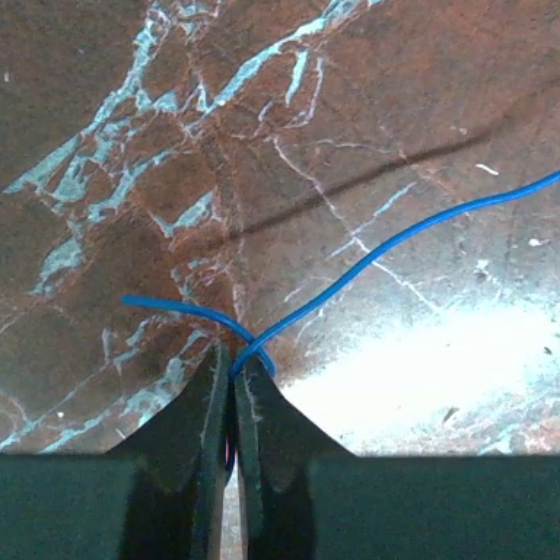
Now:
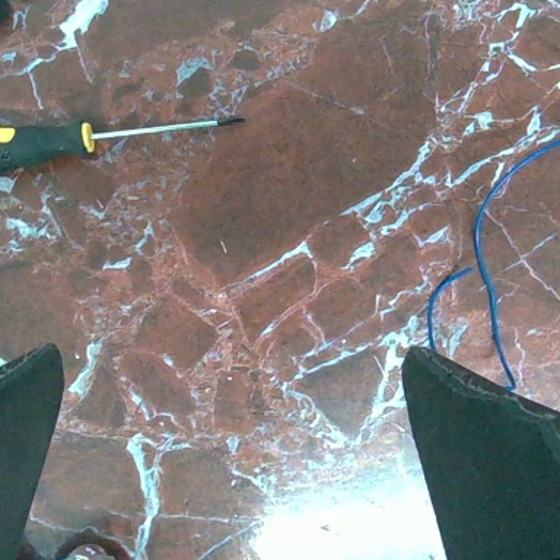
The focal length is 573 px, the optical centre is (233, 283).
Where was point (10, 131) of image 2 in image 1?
out of view
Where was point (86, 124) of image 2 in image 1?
out of view
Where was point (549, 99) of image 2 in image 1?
out of view
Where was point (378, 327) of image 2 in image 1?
[115, 385]
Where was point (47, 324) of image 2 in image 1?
out of view
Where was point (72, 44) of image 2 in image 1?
out of view
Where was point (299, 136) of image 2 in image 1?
out of view
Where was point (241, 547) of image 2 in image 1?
out of view
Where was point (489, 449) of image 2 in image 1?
on the gripper
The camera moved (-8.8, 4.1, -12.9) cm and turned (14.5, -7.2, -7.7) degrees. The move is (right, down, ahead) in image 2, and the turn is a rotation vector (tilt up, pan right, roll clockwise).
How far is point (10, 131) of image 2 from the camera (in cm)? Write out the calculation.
In image 1: out of view, so can't triangulate
Depth ≈ 27.1 cm
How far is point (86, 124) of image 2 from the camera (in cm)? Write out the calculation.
In image 1: out of view, so can't triangulate
Depth ≈ 27.3 cm
